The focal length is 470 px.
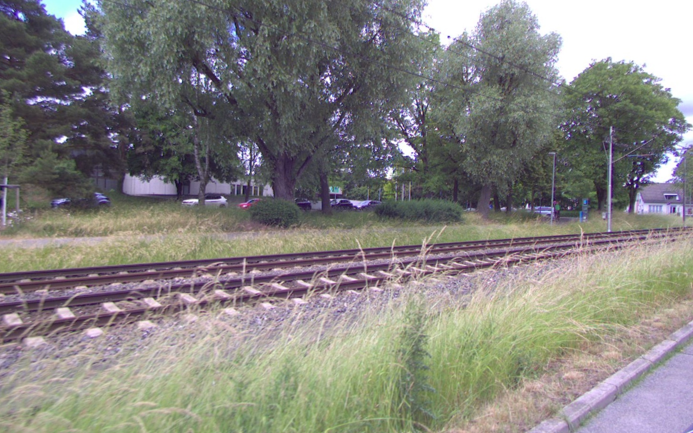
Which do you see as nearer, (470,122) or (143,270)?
(143,270)

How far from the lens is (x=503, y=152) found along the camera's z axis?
39483 mm

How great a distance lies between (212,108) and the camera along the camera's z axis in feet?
81.6

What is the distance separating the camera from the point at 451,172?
174ft

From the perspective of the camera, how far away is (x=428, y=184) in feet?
144

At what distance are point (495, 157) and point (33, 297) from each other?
35842mm

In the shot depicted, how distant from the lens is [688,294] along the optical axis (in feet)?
26.6

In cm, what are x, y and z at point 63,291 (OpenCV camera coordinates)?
(-469, 120, 752)

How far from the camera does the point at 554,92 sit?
37.8m

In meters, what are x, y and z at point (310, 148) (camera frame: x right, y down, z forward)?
(-1.80, -3.27, 23.56)

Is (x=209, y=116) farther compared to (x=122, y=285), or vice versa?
(x=209, y=116)

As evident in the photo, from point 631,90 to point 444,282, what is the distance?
4575 centimetres

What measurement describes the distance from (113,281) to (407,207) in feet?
82.8

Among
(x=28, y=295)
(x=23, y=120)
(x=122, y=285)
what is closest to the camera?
(x=28, y=295)

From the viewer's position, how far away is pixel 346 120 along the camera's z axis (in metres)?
25.5

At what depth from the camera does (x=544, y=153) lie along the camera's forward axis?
1813 inches

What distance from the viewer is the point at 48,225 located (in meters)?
18.1

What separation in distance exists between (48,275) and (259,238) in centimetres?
898

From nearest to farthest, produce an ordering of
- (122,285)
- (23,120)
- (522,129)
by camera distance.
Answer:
(122,285) < (23,120) < (522,129)

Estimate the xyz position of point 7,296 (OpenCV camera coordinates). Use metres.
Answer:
(-5.29, 1.20, 7.00)

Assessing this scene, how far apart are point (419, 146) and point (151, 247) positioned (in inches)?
1366

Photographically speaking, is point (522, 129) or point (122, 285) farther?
point (522, 129)

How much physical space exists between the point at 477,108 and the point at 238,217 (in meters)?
21.4
